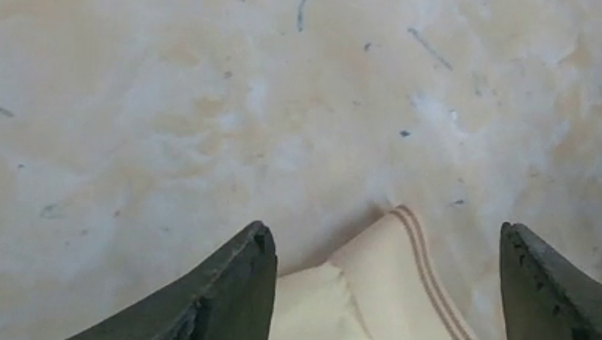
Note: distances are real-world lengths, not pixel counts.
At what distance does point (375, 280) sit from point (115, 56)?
109 millimetres

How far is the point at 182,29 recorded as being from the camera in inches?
8.45

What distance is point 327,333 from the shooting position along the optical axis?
214mm

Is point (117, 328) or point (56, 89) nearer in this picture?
point (117, 328)

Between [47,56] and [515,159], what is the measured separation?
0.580 ft

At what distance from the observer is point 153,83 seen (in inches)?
8.17

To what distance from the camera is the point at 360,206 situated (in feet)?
0.752

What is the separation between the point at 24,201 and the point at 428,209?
13.3 centimetres

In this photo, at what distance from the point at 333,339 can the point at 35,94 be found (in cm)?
11.6

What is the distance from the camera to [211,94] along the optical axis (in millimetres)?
214

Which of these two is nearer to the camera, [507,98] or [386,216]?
[386,216]

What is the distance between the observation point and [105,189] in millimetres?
196

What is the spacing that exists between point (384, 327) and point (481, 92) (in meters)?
0.105

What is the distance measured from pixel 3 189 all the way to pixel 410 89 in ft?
0.461

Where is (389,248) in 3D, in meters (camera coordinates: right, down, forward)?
(0.031, 0.027, 0.222)

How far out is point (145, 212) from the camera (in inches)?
7.84

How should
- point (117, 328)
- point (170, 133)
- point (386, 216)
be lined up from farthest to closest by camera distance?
point (386, 216) > point (170, 133) > point (117, 328)

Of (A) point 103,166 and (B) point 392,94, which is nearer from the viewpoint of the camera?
(A) point 103,166

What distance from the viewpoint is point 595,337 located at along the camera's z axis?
80 mm

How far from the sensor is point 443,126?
251 millimetres

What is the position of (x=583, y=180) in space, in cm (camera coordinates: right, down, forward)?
(12.6, 0.5, 27.9)

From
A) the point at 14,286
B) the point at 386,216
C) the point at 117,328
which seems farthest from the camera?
the point at 386,216

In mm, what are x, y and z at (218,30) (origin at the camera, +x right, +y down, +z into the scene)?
(-26, -46, 220)
